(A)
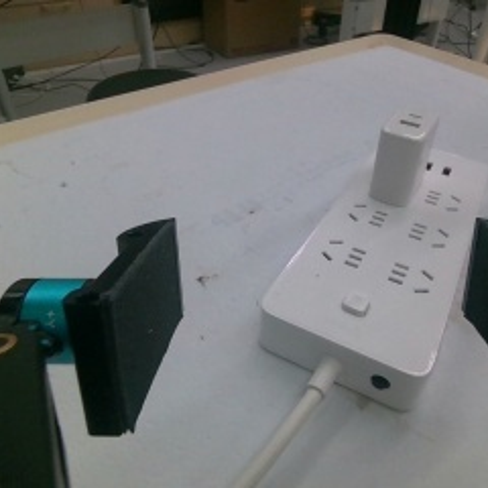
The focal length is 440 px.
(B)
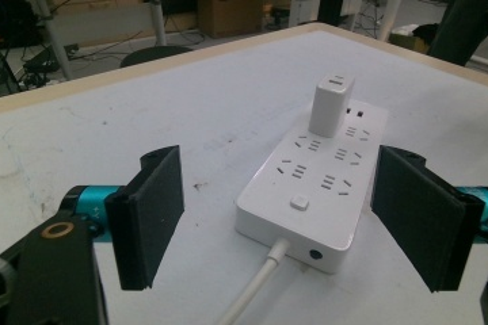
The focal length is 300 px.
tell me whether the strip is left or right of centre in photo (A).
Right
